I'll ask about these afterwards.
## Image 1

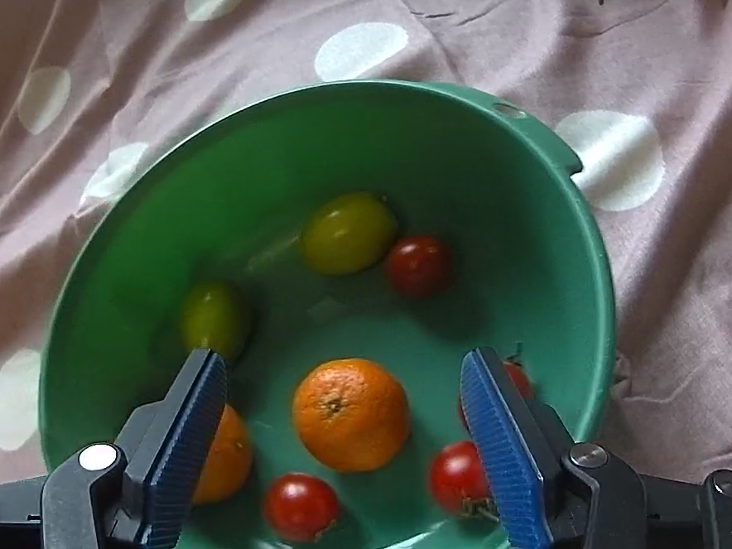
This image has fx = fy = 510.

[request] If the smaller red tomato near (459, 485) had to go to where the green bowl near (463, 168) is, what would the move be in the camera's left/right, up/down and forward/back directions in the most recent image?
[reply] Right 0.8 cm, up 11.0 cm, forward 4.4 cm
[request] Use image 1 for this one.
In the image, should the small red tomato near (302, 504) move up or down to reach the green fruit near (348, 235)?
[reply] Up
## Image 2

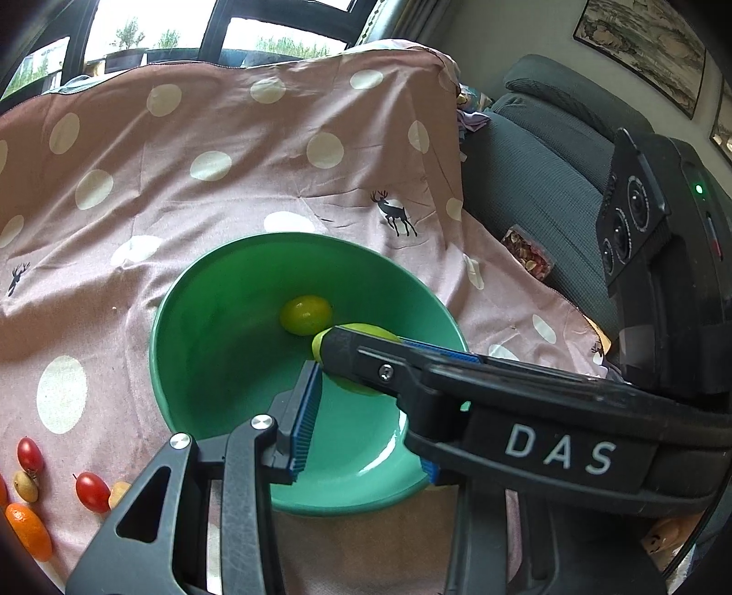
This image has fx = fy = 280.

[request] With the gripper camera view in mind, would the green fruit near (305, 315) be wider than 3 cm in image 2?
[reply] Yes
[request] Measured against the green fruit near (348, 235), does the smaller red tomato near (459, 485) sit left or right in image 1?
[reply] Right
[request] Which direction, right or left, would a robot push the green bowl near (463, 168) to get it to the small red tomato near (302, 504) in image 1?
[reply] Left
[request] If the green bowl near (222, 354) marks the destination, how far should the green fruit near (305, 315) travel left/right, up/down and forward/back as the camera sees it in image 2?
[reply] Left 6.3 cm, down 3.0 cm, back 3.5 cm
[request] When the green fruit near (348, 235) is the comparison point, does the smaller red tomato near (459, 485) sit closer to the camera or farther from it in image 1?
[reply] Closer
